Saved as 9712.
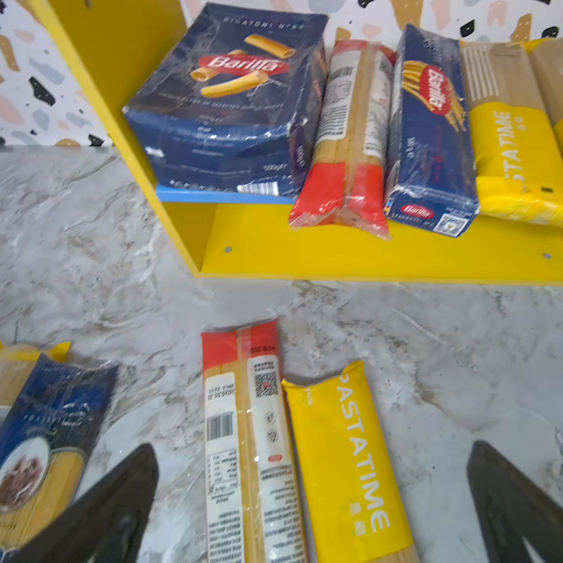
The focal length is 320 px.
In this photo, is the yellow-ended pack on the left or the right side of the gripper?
Right.
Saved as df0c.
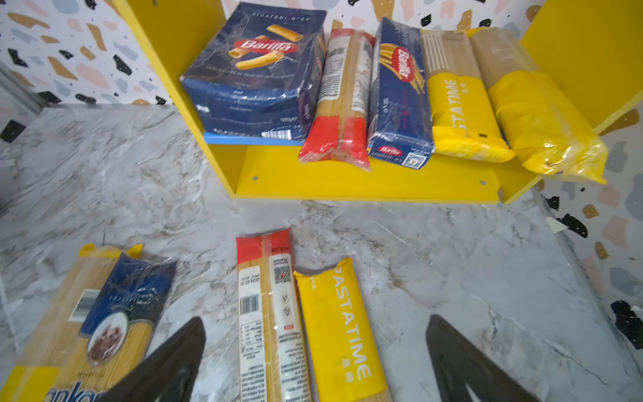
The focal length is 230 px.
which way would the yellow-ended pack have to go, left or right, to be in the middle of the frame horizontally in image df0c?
Left.
